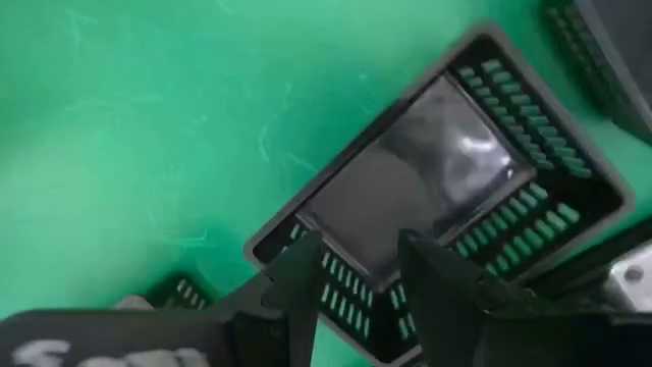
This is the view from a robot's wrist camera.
The distance from the camera to the point at <486, 158> is 7.5 in.
The distance from the camera to the point at <67, 90> is 7.5 in.
The distance from the camera to the point at <439, 300> is 2.9 in.
The distance from the camera to the point at <462, 308> is 2.6 in.
The distance from the camera to the point at <643, 200> is 7.6 in.
